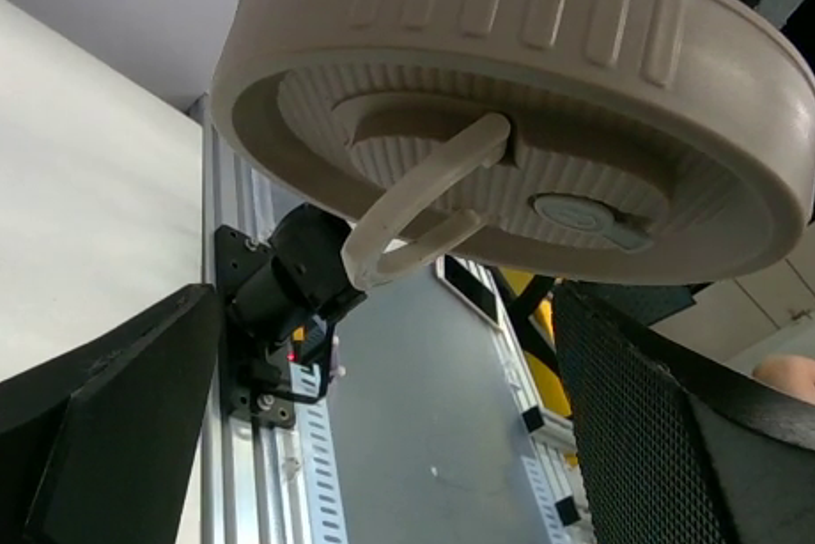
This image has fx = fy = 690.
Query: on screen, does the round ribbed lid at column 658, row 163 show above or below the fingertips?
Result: above
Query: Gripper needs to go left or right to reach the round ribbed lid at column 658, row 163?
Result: right
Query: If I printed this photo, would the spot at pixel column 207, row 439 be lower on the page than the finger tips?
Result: yes
